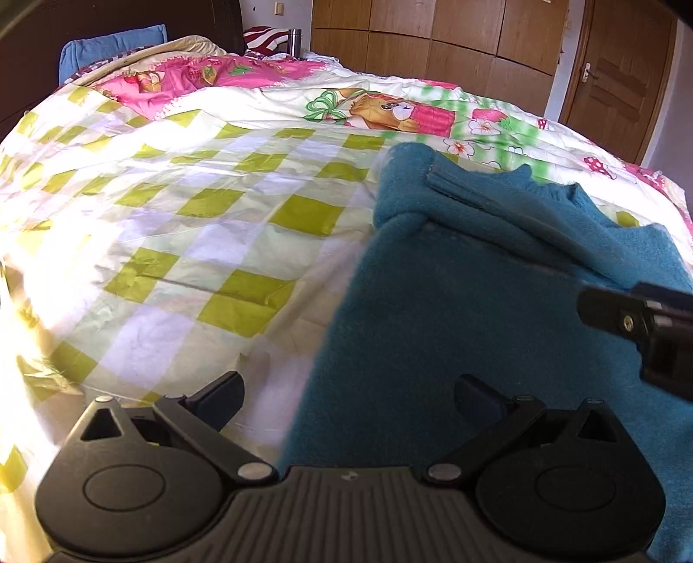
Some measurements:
Query: Can you see whether the surface at (290, 388) or the surface at (445, 91) is farther from the camera?
Result: The surface at (445, 91).
Query: Depth to the surface at (530, 79), please. (in millimetres)
Result: 1437 mm.
Query: Locate the yellow-green checked cover with one point.
Result: (194, 225)
Query: which one closer to camera, the teal knit sweater seen at (498, 303) or the surface at (213, 90)?
Result: The teal knit sweater seen at (498, 303).
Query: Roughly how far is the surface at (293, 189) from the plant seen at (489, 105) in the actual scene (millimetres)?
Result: No plant in view.
